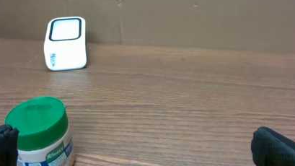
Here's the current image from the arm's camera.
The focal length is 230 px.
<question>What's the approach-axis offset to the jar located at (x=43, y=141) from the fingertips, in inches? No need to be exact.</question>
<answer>4</answer>
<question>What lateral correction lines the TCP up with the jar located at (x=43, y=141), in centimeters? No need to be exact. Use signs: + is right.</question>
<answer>-10</answer>
